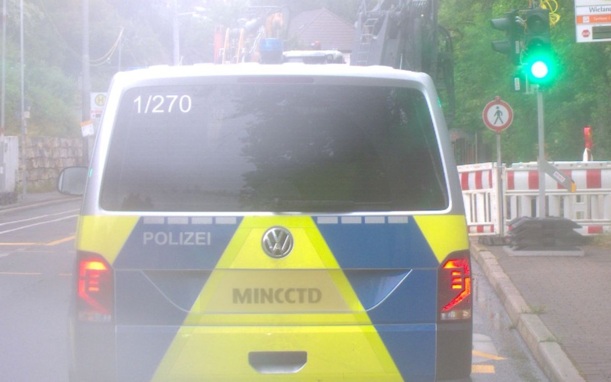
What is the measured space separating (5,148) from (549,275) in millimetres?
31531

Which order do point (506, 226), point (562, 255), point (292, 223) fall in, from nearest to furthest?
point (292, 223) → point (562, 255) → point (506, 226)

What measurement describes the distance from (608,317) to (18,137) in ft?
123

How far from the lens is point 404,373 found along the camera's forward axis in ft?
25.0

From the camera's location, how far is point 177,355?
759 centimetres

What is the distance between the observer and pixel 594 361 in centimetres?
1198

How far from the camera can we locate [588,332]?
1362 cm

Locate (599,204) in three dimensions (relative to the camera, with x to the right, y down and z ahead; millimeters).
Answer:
(3892, 172, 23504)

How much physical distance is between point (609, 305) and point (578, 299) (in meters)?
0.68

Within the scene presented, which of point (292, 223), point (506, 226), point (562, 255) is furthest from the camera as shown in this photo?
point (506, 226)

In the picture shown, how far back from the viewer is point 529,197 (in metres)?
23.8

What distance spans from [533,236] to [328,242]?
1436 cm

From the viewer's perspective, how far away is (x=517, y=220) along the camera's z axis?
2391 centimetres

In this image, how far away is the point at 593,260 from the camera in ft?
68.7

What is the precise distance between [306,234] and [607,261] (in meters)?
13.9

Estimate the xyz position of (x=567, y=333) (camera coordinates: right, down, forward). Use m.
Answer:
(2.02, 1.09, 13.69)

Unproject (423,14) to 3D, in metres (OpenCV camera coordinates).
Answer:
(3.75, -5.56, 56.20)

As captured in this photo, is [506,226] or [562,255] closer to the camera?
[562,255]

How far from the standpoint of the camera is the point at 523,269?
1973cm

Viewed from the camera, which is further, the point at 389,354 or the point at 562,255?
the point at 562,255

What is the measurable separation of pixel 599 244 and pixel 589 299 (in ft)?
24.6

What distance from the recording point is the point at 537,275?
18.9 meters

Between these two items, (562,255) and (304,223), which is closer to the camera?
(304,223)
